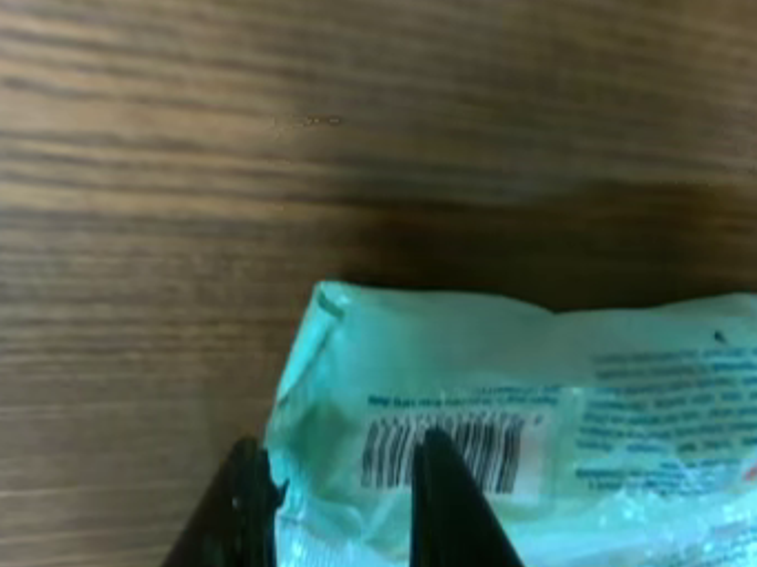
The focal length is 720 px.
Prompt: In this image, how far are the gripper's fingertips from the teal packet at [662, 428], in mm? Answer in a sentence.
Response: The fingertips are 50 millimeters from the teal packet at [662, 428].

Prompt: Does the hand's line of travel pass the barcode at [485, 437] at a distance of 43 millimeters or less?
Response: Yes

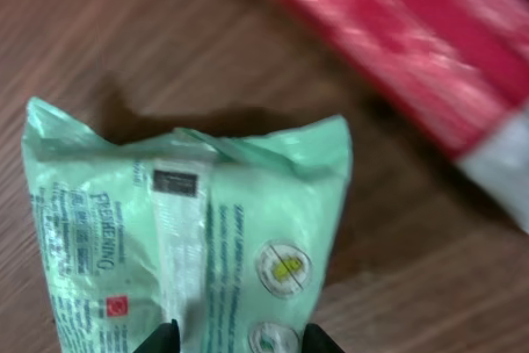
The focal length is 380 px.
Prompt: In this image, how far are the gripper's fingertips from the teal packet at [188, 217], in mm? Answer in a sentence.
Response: The fingertips are 35 millimeters from the teal packet at [188, 217].

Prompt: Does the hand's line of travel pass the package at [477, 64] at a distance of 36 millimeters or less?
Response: No

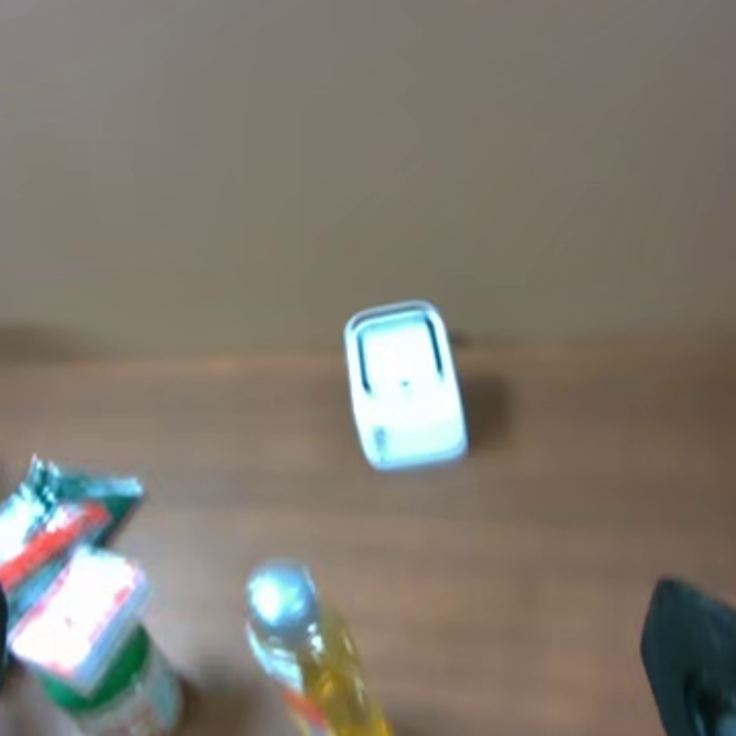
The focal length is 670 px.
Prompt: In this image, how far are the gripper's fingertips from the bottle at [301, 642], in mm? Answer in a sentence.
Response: The fingertips are 236 millimeters from the bottle at [301, 642].

